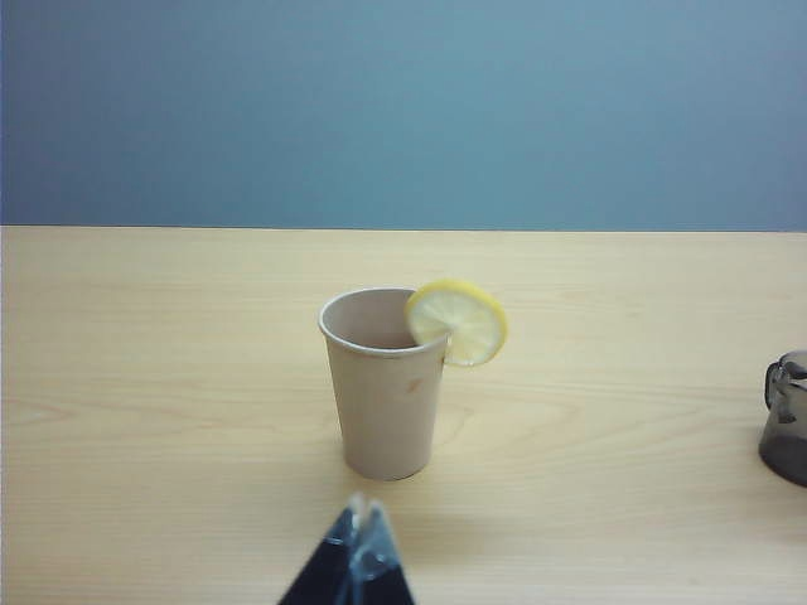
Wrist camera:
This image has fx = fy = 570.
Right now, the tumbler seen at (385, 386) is 0.20 m from the gripper tips.
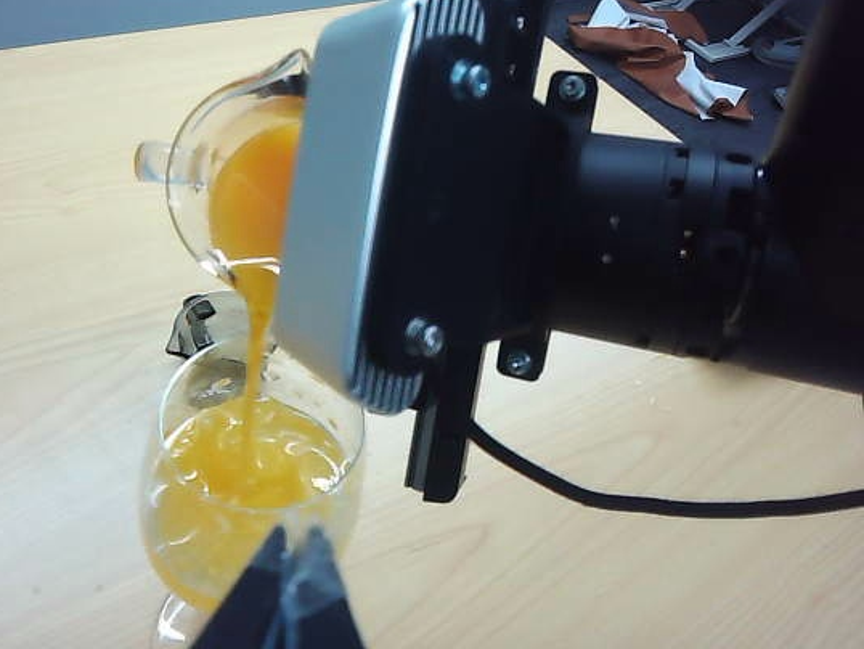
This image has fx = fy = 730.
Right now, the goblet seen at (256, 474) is 0.15 m from the gripper tips.
